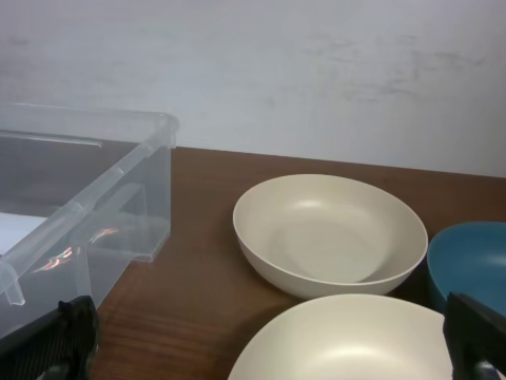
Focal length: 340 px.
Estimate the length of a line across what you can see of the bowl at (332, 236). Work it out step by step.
Physical size ≈ 19.5 cm
Edge pixels: (239, 240), (425, 229)
Size in pixels = √((425 - 239)² + (240 - 229)²) = 186 px
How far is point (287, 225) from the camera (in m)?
0.427
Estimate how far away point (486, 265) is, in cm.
37.1
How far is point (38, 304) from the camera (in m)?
0.203
